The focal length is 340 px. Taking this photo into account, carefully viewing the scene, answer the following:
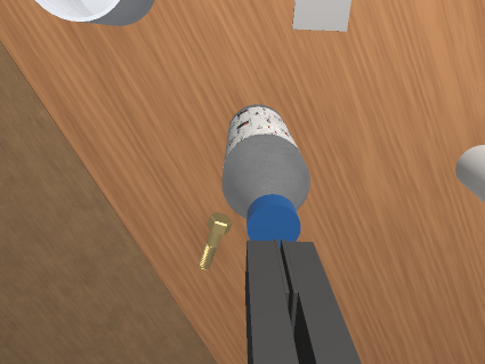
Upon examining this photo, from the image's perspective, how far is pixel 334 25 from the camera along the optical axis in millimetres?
333

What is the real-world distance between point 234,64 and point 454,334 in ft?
1.547

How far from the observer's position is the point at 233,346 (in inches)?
19.90

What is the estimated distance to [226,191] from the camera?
242mm

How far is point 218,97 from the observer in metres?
0.363

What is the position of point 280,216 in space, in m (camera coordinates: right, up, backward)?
(0.020, -0.018, -0.188)

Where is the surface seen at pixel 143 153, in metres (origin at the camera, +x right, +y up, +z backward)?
(-0.116, 0.034, -0.388)

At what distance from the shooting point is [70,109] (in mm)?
366

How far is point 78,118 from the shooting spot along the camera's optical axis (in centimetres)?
37.0

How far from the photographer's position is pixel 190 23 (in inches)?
13.09

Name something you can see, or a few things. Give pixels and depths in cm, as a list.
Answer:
- bolt (218, 228): 39.9 cm
- bottle (265, 175): 21.5 cm

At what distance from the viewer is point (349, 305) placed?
18.75 inches
